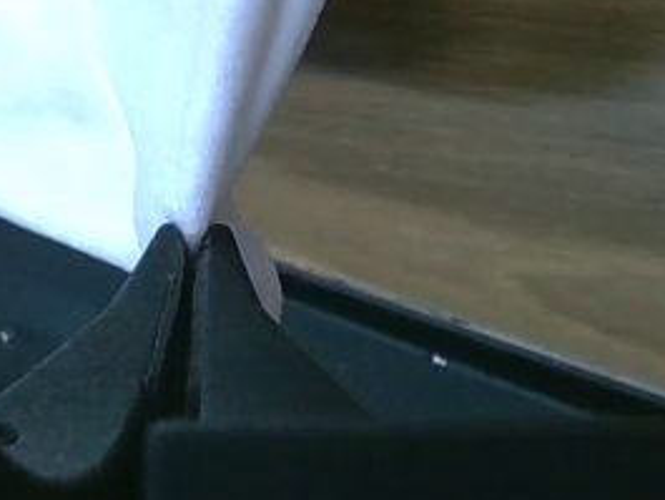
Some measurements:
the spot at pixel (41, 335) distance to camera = 41.6cm
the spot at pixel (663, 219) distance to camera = 19.9cm
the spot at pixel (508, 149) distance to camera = 21.5cm
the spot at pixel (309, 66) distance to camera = 24.2cm
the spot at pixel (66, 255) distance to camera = 37.0cm
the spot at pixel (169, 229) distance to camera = 14.2cm
